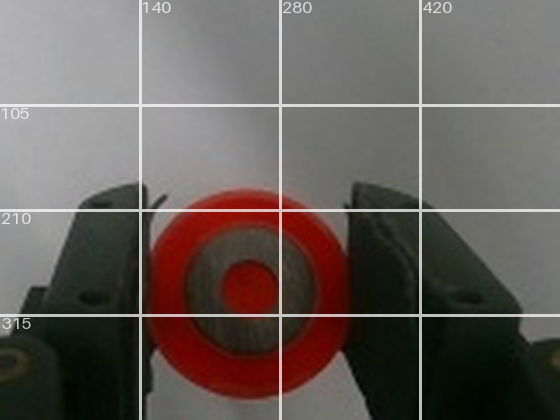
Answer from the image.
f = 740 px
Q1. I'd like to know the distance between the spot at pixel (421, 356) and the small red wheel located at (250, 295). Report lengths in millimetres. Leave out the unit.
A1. 22

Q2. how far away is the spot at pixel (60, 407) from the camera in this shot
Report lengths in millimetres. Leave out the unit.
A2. 62

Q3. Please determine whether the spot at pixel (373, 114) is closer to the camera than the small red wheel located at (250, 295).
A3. no

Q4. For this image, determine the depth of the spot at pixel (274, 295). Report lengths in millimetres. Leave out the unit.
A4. 89

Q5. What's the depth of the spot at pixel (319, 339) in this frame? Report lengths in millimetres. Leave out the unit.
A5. 90

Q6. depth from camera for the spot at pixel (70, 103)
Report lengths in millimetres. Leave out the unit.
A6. 142

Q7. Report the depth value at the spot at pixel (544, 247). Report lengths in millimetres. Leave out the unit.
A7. 149

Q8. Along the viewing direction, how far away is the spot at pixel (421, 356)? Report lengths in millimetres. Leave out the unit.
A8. 76

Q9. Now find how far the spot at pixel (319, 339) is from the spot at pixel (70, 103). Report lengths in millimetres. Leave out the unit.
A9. 78

